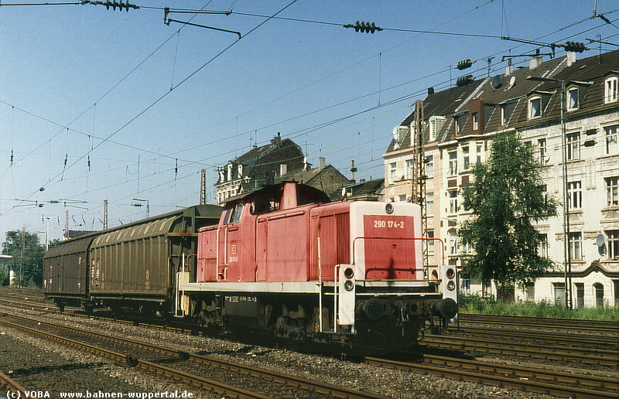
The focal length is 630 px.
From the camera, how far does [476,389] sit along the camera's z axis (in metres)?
10.1

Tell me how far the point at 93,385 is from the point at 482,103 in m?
41.6

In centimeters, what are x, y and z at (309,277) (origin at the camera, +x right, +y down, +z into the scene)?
(1, 176, 1415)

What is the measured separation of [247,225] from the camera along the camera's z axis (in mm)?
16297

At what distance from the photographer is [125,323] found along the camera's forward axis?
25016 mm

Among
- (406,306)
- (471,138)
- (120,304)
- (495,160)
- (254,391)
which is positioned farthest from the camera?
(471,138)

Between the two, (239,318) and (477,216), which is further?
(477,216)

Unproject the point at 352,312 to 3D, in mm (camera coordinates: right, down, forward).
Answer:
(823, 2171, 12109)

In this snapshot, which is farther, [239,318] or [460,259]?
[460,259]

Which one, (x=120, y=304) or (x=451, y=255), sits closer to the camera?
(x=120, y=304)

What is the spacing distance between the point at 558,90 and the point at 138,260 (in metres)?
31.7

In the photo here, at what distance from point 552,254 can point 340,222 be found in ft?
104

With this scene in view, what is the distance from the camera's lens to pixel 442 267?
525 inches

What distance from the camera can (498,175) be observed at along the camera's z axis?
32.4m

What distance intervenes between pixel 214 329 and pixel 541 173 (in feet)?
99.5

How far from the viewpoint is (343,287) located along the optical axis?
12.2 meters

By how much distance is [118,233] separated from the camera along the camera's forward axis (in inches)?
1037

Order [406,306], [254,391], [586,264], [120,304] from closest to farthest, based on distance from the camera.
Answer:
[254,391], [406,306], [120,304], [586,264]

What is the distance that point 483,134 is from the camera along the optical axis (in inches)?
1844

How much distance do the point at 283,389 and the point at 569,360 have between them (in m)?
6.54

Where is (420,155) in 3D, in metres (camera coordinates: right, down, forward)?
(4.94, -1.98, 28.12)

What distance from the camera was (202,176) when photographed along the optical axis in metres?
47.3

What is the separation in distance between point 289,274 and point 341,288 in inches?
109
